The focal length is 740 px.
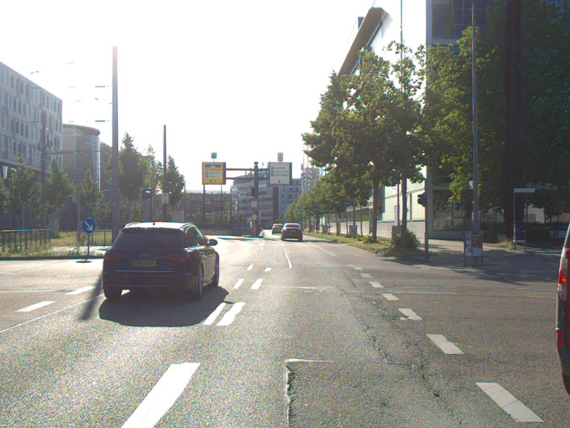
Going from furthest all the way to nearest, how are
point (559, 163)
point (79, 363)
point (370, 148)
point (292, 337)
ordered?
point (559, 163) > point (370, 148) > point (292, 337) > point (79, 363)

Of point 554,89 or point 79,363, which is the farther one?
point 554,89

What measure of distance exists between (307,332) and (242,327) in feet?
3.27

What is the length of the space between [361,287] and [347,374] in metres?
9.92

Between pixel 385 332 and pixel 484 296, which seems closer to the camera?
pixel 385 332

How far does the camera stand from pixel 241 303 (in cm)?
1358

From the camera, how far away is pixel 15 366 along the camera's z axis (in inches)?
307

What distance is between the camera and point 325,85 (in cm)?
4783

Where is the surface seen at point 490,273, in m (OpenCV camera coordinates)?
(6.38, 1.75, 22.75)

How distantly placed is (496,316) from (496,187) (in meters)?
39.9

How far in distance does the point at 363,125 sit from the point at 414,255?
23.2 ft

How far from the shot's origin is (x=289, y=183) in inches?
3122

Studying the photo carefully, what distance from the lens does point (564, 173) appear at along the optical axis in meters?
46.6

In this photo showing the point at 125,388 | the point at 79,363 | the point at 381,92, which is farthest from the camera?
the point at 381,92

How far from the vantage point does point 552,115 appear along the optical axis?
4577 centimetres

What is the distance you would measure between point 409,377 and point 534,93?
1672 inches

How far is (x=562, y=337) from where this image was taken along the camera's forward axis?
6078 millimetres

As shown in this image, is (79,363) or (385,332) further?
(385,332)

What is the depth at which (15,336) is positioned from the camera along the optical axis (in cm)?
982

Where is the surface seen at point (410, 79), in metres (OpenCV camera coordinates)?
(6.32, -6.43, 37.00)

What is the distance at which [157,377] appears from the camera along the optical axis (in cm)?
741

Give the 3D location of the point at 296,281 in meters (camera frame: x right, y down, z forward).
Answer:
(0.30, 1.65, 18.80)

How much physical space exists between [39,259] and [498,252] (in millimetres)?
20896
